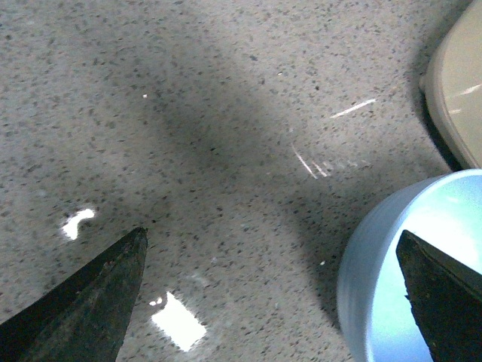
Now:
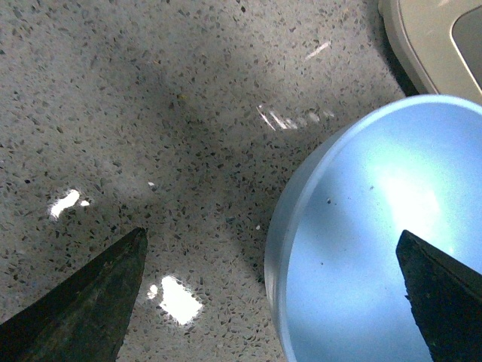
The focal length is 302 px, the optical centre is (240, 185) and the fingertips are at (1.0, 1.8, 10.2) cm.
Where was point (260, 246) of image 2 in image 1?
[324, 279]
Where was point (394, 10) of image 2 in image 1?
[436, 90]
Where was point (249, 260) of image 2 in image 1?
[315, 290]
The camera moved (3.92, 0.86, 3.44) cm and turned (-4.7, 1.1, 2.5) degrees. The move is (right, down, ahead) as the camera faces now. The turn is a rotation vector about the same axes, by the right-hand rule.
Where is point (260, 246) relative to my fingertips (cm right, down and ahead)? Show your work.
In image 1: (324, 279)
Lens distortion: small
With the camera's turn undone = (324, 279) rotated by (4.7, -1.1, -2.5) degrees = (319, 249)
Parallax in x = 319 − 260 = 59 px
Pixels from centre = 319 − 240 = 79 px
Depth = (focal length × move right − pixels from centre × move ahead) / parallax = (302 × 3.92 − 79 × 3.44) / 59 = (1183.84 − 271.76) / 59 = 912.08 / 59 = 15.5 cm
Right of the camera = (x − centre x) × depth / focal length = (260 − 240) × 15.5 / 302 = 1.0 cm
Down from the camera = (y − centre y) × depth / focal length = (246 − 185) × 15.5 / 302 = 3.1 cm
From the fingertips = (right, down, depth) − fingertips = (1.0, 3.1, 15.5) − (1.0, 1.8, 10.2) = (0.0, 1.3, 5.3) cm
Is that point where the fingertips would close? no
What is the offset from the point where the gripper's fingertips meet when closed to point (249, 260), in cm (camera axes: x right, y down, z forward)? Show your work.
In image 1: (315, 290)
Lens distortion: small
With the camera's turn undone = (315, 290) rotated by (4.7, -1.1, -2.5) degrees = (311, 259)
Parallax in x = 311 − 249 = 62 px
Pixels from centre = 311 − 240 = 71 px
Depth = (focal length × move right − pixels from centre × move ahead) / parallax = (302 × 3.92 − 71 × 3.44) / 62 = (1183.84 − 244.24) / 62 = 939.6 / 62 = 15.2 cm
Right of the camera = (x − centre x) × depth / focal length = (249 − 240) × 15.2 / 302 = 0.5 cm
Down from the camera = (y − centre y) × depth / focal length = (260 − 185) × 15.2 / 302 = 3.8 cm
From the fingertips = (right, down, depth) − fingertips = (0.5, 3.8, 15.2) − (1.0, 1.8, 10.2) = (-0.5, 2.0, 5.0) cm
Is that point where the fingertips would close? no
